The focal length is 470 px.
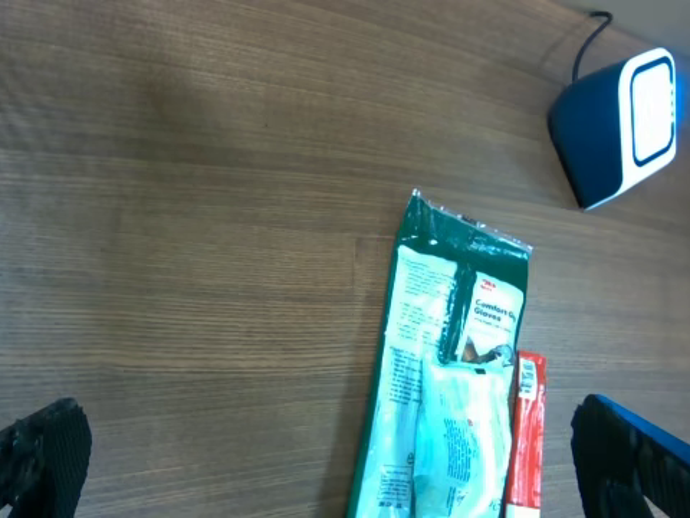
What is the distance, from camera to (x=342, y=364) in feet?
1.093

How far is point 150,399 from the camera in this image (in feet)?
0.907

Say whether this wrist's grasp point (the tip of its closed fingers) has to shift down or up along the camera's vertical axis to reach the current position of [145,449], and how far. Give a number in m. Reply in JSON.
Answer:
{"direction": "down", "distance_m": 0.079}

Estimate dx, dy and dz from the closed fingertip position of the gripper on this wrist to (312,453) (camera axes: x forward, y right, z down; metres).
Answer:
(0.219, -0.019, 0.098)

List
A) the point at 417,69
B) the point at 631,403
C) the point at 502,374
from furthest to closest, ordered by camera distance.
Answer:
the point at 631,403, the point at 417,69, the point at 502,374

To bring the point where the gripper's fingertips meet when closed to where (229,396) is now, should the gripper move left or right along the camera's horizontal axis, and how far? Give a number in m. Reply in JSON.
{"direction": "left", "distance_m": 0.071}

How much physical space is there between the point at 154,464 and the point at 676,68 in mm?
705

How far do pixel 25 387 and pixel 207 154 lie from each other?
176mm

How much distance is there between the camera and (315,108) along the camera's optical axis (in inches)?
13.99

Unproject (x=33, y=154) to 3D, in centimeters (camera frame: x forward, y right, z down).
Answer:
(26.9, -18.4, -6.2)

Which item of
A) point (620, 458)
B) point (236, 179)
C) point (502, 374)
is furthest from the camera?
point (502, 374)

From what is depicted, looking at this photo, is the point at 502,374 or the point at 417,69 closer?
the point at 502,374

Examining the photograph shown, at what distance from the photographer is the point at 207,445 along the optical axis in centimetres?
28.6

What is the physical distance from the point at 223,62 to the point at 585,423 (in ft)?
1.058

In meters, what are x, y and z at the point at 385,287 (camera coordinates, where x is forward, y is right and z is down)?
(0.358, 0.031, 0.021)

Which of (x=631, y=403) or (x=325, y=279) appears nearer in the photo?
(x=325, y=279)

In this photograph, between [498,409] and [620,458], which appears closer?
[620,458]

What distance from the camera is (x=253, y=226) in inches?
12.62

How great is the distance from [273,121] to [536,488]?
352 millimetres

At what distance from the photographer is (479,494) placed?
31.0 cm

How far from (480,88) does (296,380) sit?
0.311 m

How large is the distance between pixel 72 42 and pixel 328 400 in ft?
0.941

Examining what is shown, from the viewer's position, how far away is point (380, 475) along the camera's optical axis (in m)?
0.311

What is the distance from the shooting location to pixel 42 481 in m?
0.079

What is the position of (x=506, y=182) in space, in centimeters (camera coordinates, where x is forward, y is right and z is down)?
(43.0, 14.7, -7.0)

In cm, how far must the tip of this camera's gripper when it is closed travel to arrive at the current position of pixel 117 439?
22.5

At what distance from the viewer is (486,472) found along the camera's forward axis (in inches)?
12.24
